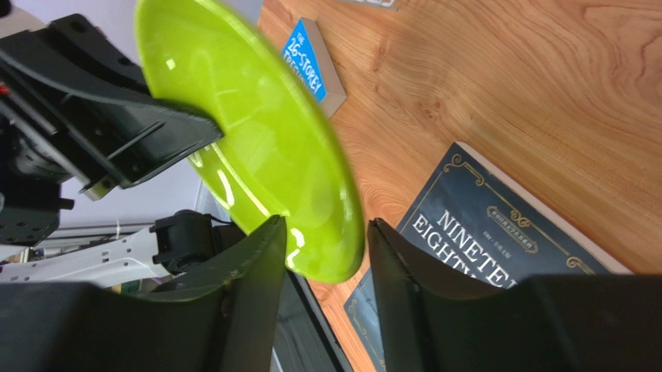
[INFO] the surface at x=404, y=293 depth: 81 millimeters.
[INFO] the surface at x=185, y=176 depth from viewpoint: 799 millimeters.
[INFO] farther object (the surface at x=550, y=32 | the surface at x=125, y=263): The surface at x=125, y=263.
